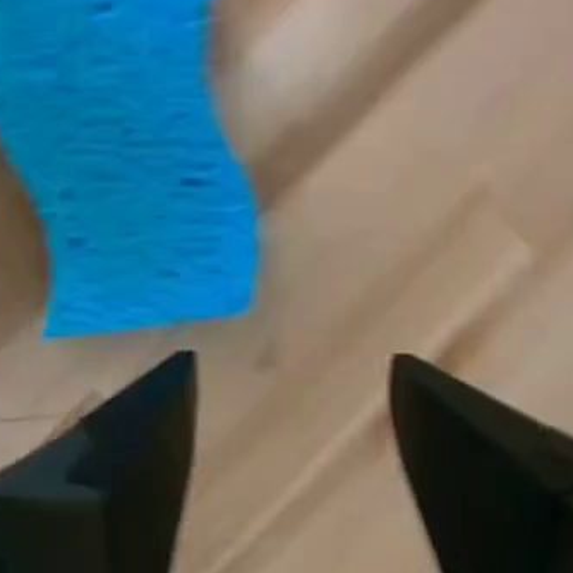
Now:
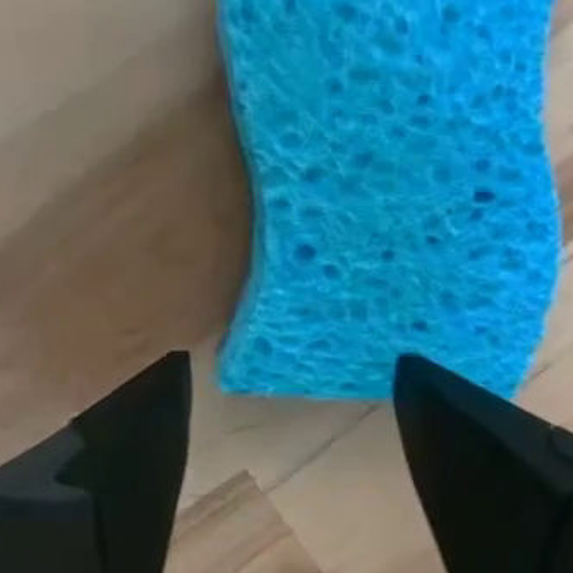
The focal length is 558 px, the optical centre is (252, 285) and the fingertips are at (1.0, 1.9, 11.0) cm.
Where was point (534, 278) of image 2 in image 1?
[242, 228]
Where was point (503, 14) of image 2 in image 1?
[171, 67]
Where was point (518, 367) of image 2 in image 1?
[247, 288]
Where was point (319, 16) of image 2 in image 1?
[47, 95]
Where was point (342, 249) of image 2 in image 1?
[99, 235]
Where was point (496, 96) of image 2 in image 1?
[180, 118]
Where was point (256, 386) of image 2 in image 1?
[66, 332]
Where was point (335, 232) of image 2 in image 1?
[92, 226]
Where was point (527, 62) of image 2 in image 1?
[196, 92]
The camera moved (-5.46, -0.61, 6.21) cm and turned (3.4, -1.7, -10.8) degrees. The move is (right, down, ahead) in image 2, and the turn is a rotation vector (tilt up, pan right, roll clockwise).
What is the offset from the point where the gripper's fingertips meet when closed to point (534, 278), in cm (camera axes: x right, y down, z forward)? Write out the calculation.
In image 1: (242, 228)
Lens distortion: small
With the camera's turn undone = (242, 228) rotated by (-3.4, 1.7, 10.8) degrees = (266, 262)
Shift in x = 266 − 534 = -268 px
Pixels from centre = 266 − 252 = 14 px
Depth = (focal length × move right − pixels from centre × move ahead) / shift = (558 × (-5.46) − 14 × 6.21) / (-268) = (-3046.68 − 86.94) / (-268) = -3133.62 / (-268) = 11.7 cm
Right of the camera = (x − centre x) × depth / focal length = (534 − 252) × 11.7 / 558 = 5.9 cm
Down from the camera = (y − centre y) × depth / focal length = (278 − 285) × 11.7 / 558 = -0.1 cm
From the fingertips = (right, down, depth) − fingertips = (5.9, -0.1, 11.7) − (1.0, 1.9, 11.0) = (4.9, -2.0, 0.7) cm
If I closed now, would that point be between the fingertips? maybe
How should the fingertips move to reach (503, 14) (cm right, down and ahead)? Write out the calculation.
In image 1: (171, 67)
Lens distortion: small
With the camera's turn undone = (171, 67) rotated by (-3.4, 1.7, 10.8) degrees = (227, 95)
Shift in x = 227 − 503 = -276 px
Pixels from centre = 227 − 252 = -25 px
Depth = (focal length × move right − pixels from centre × move ahead) / shift = (558 × (-5.46) − (-25) × 6.21) / (-276) = (-3046.68 − (-155.25)) / (-276) = -2891.43 / (-276) = 10.5 cm
Right of the camera = (x − centre x) × depth / focal length = (503 − 252) × 10.5 / 558 = 4.7 cm
Down from the camera = (y − centre y) × depth / focal length = (14 − 285) × 10.5 / 558 = -5.1 cm
From the fingertips = (right, down, depth) − fingertips = (4.7, -5.1, 10.5) − (1.0, 1.9, 11.0) = (3.7, -7.0, -0.5) cm
If I closed now, would that point be between the fingertips? no
